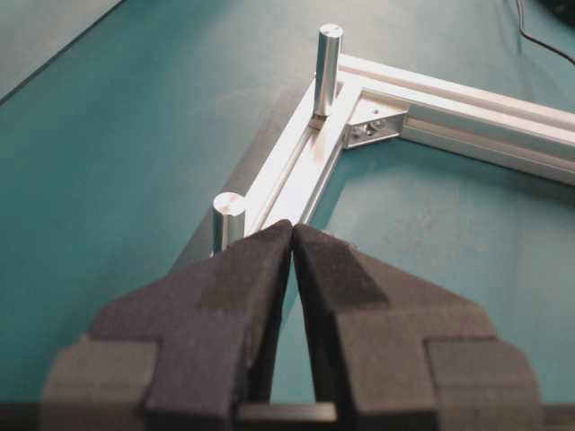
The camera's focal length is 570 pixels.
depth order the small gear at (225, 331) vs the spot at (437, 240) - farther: small gear not found
